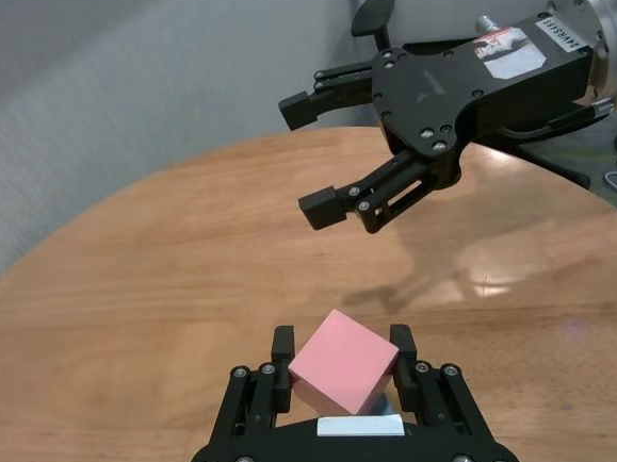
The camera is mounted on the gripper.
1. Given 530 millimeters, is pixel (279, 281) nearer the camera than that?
Yes.
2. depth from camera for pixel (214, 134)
Approx. 696 millimeters.
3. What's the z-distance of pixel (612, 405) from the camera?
Approx. 208 millimeters.
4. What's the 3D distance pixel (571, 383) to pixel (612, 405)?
Approx. 19 millimeters.
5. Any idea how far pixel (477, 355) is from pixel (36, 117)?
Approx. 463 millimeters.
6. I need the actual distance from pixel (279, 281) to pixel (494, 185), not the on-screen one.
Approx. 186 millimeters.
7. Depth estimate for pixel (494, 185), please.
Approx. 329 millimeters.
